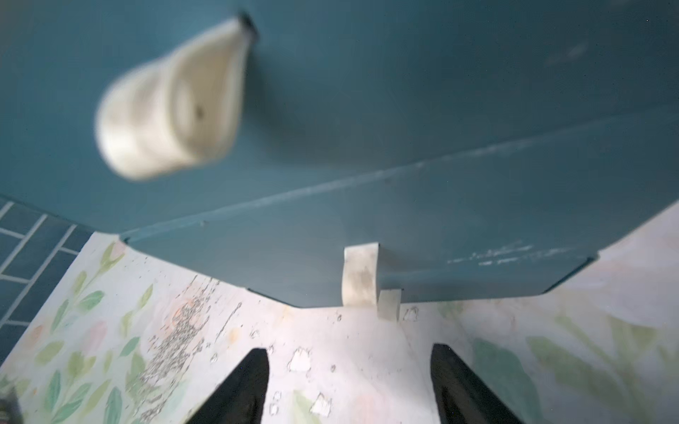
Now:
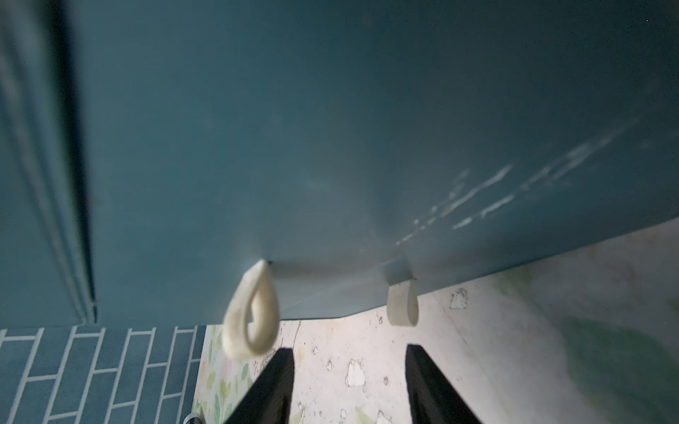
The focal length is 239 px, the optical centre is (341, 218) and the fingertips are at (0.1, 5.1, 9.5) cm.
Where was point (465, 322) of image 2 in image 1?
[412, 331]
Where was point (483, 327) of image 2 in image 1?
[425, 335]
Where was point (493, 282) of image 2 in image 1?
[438, 307]
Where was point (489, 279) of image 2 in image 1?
[435, 304]
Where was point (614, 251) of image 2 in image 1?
[508, 305]
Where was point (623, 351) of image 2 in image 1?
[501, 361]
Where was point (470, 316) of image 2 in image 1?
[417, 327]
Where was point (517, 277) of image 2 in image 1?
[454, 307]
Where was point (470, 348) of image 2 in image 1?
[412, 349]
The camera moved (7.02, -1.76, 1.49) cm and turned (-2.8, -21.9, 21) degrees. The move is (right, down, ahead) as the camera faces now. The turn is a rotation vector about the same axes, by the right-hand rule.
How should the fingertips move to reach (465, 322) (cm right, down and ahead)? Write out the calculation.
Same point in image 1: (412, 331)
Lens distortion: small
Without the rotation = (412, 331) rotated by (2.8, 21.9, -21) degrees = (573, 285)
Parallax in x = 573 − 465 = 108 px
Pixels from centre = 573 − 341 = 232 px
Depth = (focal length × move right − pixels from centre × move ahead) ÷ parallax = (239 × 7.02 − 232 × 1.49) ÷ 108 = (1677.78 − 345.68) ÷ 108 = 1332.1 ÷ 108 = 12.3 cm
Right of the camera ≈ 6.4 cm
Down from the camera ≈ 5.0 cm
Offset = (right, down, depth) − fingertips = (6.4, 5.0, 12.3) − (0.1, 5.1, 9.5) = (6.3, -0.1, 2.8) cm
Between the fingers? no
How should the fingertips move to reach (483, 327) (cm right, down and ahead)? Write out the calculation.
Same point in image 1: (425, 335)
Lens distortion: small
Without the rotation = (425, 335) rotated by (2.8, 21.9, -21) degrees = (595, 286)
Parallax in x = 595 − 483 = 112 px
Pixels from centre = 595 − 341 = 254 px
Depth = (focal length × move right − pixels from centre × move ahead) ÷ parallax = (239 × 7.02 − 254 × 1.49) ÷ 112 = (1677.78 − 378.46) ÷ 112 = 1299.32 ÷ 112 = 11.6 cm
Right of the camera ≈ 6.9 cm
Down from the camera ≈ 4.9 cm
Offset = (right, down, depth) − fingertips = (6.9, 4.9, 11.6) − (0.1, 5.1, 9.5) = (6.8, -0.2, 2.1) cm
Between the fingers? no
